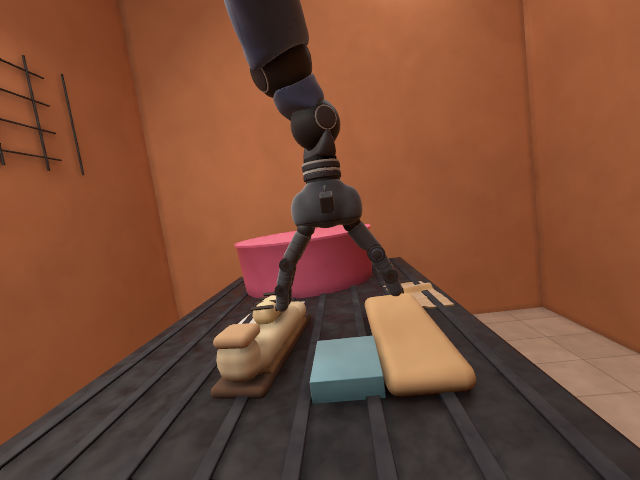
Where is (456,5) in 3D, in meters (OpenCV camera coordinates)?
(1.033, -1.775, 2.258)

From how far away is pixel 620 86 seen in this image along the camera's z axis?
1.580 meters

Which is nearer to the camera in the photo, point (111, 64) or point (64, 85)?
point (64, 85)

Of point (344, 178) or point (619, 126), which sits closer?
point (619, 126)

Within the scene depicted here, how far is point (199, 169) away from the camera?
99.01 inches

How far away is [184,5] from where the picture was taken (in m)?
2.381

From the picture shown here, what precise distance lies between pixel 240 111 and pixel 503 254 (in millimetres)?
2445

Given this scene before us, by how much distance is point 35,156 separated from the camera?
1.554 metres

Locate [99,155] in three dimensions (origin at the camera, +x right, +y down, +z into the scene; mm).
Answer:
(-1480, -567, 2003)

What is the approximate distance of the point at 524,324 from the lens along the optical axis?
220.1cm

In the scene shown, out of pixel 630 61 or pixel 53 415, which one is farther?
pixel 630 61

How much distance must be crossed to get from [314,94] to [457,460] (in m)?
0.481

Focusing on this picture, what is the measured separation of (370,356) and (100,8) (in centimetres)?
306.1

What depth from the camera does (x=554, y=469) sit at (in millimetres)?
297

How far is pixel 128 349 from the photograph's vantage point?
2.034m

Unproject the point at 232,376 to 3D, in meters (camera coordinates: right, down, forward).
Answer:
(-0.142, 0.222, 0.486)

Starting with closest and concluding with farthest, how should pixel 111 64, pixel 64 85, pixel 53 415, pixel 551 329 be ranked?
1. pixel 53 415
2. pixel 64 85
3. pixel 551 329
4. pixel 111 64

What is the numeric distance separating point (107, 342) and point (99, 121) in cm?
147.4

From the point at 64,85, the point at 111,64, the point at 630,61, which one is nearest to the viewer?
the point at 630,61

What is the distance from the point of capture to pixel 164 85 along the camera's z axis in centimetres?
245.8

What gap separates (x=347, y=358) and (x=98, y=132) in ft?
7.736

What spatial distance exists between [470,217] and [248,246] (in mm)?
2022

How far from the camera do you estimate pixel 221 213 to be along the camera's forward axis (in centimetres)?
254.4
